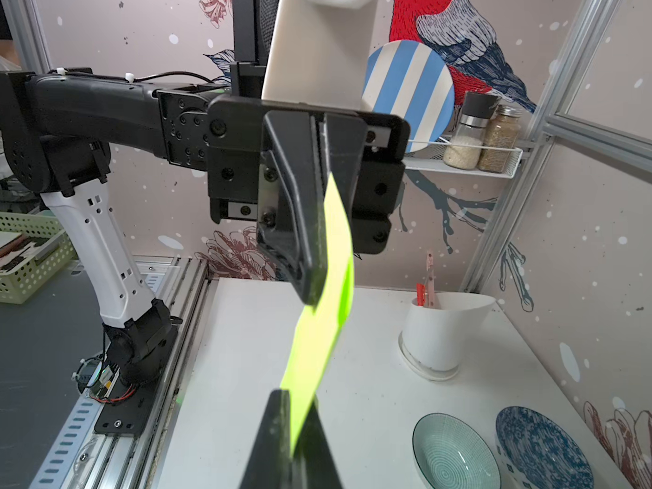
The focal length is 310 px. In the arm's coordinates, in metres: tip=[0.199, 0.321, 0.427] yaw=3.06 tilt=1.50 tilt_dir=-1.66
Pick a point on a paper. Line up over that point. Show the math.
Paper: at (322, 318)
Spot straight below the gripper: (290, 405)
Offset right in the picture ≈ 0.005 m
Offset up in the picture ≈ 0.006 m
Picture right, in the arm's axes = (cos(yaw), sin(yaw)) = (cos(3.06), sin(3.06)) = (-0.997, 0.082)
Picture up, in the arm's axes = (-sin(yaw), cos(yaw)) = (-0.082, -0.997)
Move = offset right × picture right + offset up × picture up = 0.005 × (-0.997, 0.082) + 0.006 × (-0.082, -0.997) = (-0.005, -0.006) m
Goal = tip + move = (0.199, 0.321) + (-0.005, -0.006) = (0.194, 0.315) m
Length of the move = √((-0.005)² + (-0.006)²) = 0.008 m
Lined up before the move (within 0.02 m)? 0.008 < 0.02, so yes
